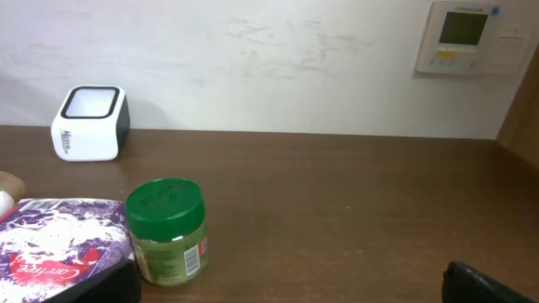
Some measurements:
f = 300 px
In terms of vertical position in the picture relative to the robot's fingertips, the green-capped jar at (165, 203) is further up.
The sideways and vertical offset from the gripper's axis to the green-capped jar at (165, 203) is 10.9 cm to the left and 6.9 cm down.
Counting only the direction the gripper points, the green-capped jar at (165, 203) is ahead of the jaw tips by 15.5 cm.
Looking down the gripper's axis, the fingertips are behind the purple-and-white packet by 12.9 cm.
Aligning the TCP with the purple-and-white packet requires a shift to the left.
